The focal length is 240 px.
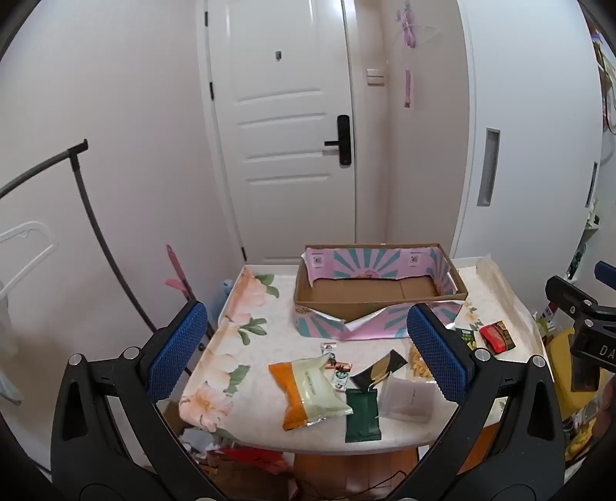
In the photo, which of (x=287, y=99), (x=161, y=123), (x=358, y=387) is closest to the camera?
(x=358, y=387)

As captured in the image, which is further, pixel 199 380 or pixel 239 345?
pixel 239 345

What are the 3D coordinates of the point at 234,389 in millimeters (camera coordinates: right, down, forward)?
(-128, 268, 335)

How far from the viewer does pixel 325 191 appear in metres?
1.329

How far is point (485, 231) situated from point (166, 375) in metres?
0.703

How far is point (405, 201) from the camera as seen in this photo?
0.979 metres

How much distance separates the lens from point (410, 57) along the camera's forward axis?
60.2cm

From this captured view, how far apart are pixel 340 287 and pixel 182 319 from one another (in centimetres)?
47.6

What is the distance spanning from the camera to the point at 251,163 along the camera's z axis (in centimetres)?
128.1

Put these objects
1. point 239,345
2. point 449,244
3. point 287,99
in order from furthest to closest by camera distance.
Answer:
point 287,99, point 449,244, point 239,345

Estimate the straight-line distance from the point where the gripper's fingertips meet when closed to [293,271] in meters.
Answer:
0.460

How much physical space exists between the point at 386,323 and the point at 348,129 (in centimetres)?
102.7

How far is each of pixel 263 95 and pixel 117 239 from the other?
97.6cm

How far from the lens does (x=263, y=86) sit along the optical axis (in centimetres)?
105.5

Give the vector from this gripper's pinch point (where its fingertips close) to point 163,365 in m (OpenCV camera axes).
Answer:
(-0.053, 0.013, -0.065)

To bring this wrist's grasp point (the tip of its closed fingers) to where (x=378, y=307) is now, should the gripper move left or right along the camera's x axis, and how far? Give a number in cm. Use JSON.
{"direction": "right", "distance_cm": 11.6}

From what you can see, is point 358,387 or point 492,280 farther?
point 492,280

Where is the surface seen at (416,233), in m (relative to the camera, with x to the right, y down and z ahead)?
(0.416, -0.006, 0.849)

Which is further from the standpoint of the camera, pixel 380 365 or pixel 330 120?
pixel 330 120

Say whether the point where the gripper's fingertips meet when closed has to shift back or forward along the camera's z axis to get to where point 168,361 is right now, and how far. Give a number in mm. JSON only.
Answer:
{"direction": "back", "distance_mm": 62}

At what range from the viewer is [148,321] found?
17.71 inches

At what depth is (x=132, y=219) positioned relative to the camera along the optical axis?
2.265 feet

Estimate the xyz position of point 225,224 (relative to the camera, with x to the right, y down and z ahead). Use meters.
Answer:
(-0.526, -0.067, 1.445)

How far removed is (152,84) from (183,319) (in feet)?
3.526

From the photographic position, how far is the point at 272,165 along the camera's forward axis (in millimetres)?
1282

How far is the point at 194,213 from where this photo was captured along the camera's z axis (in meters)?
1.106

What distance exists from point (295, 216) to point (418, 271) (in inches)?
38.90
